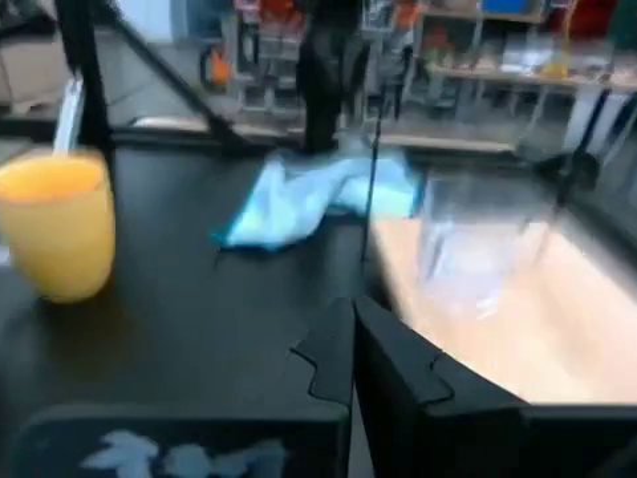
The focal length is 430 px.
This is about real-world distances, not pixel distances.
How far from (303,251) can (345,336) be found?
0.285m

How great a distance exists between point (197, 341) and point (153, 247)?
110 millimetres

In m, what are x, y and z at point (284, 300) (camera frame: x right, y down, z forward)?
(-0.025, 0.045, 0.316)

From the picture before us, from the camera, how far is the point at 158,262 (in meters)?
0.337

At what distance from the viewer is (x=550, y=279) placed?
0.299 m

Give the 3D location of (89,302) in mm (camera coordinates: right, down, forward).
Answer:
(-161, 44, 298)

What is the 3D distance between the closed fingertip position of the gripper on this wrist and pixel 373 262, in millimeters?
256

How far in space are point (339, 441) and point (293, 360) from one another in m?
0.036

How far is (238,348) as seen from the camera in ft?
0.913

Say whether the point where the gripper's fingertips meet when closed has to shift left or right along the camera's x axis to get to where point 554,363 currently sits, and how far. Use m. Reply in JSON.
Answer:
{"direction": "right", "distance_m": 0.118}

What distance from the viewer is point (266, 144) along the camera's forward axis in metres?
0.529

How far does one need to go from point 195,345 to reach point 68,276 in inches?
3.94

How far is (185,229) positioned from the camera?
0.375 m

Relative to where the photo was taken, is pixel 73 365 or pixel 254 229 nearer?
pixel 73 365

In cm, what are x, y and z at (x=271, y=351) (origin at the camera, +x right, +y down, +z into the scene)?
(-3.1, 7.3, 27.9)

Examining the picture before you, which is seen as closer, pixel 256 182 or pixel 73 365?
pixel 73 365

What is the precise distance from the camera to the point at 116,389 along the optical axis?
0.805ft

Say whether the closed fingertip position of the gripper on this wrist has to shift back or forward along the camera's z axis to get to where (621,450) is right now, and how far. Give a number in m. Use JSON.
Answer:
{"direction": "back", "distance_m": 0.073}

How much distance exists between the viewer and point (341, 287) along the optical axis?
0.333m

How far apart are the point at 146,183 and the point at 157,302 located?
172mm

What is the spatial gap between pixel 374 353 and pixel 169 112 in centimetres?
58.9

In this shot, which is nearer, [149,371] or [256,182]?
[149,371]

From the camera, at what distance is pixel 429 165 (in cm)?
50.7

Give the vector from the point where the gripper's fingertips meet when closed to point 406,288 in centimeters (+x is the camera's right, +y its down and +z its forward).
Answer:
(4.8, 1.2, 16.4)

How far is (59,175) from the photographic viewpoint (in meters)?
0.310

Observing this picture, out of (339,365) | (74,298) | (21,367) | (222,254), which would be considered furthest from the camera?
(222,254)

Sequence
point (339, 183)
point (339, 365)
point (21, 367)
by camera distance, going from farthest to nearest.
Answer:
point (339, 183) > point (21, 367) > point (339, 365)
